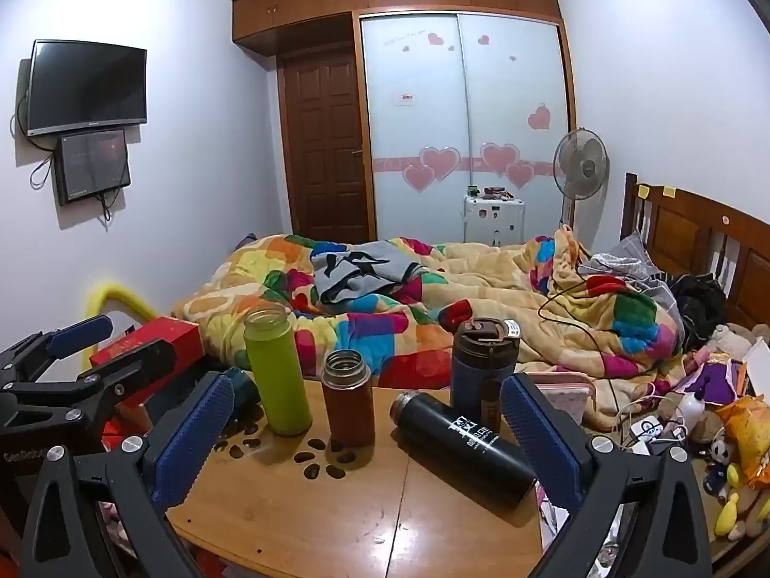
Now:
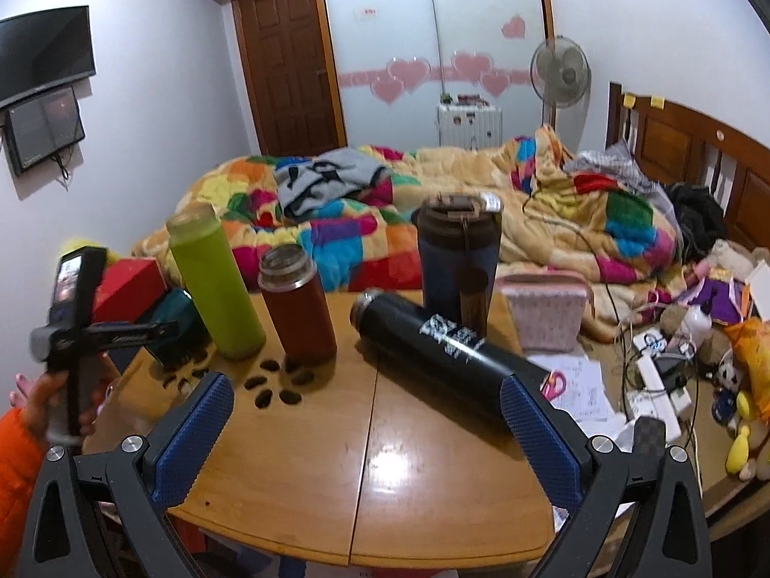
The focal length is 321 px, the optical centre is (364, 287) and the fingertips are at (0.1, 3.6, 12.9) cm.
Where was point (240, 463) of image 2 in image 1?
[289, 519]
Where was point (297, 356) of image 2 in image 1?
[342, 440]
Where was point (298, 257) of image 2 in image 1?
[358, 365]
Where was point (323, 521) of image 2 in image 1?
[360, 568]
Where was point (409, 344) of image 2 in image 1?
[438, 438]
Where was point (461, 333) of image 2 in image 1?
[480, 431]
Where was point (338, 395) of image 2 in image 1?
[376, 473]
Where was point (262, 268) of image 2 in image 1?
[326, 369]
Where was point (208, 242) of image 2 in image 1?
[280, 341]
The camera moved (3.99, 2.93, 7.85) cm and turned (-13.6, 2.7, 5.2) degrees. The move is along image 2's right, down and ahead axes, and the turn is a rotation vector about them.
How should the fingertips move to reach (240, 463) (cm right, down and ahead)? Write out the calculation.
Same point in image 1: (289, 519)
Lens distortion: too large to triangulate
Depth by eye ≈ 24.7 cm
Right of the camera ≈ -11.4 cm
Down from the camera ≈ 16.2 cm
From the fingertips = (right, down, depth) - fingertips = (-11.4, 16.2, 24.7) - (0.1, 3.6, 12.9) = (-11.5, 12.6, 11.8) cm
If I closed now, would that point be between the fingertips? no
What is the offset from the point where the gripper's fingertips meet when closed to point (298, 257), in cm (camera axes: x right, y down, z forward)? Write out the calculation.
Same point in image 1: (358, 365)
Lens distortion: small
Without the rotation = (358, 365) rotated by (13.6, -2.7, -5.2) degrees = (347, 288)
Disparity in x = 347 - 298 = 49 px
Pixels from centre = 347 - 364 = -17 px
Depth = (focal length * move right - pixels from centre * move ahead) / disparity = (321 * 3.99 - (-17) * 7.85) / 49 = (1280.79 - (-133.45)) / 49 = 1414.24 / 49 = 28.9 cm
Right of the camera = (x - centre x) * depth / focal length = (298 - 364) * 28.9 / 321 = -5.9 cm
Down from the camera = (y - centre y) * depth / focal length = (257 - 287) * 28.9 / 321 = -2.7 cm
From the fingertips = (right, down, depth) - fingertips = (-5.9, -2.7, 28.9) - (0.1, 3.6, 12.9) = (-6.0, -6.3, 16.0) cm
If I closed now, would that point be between the fingertips? no
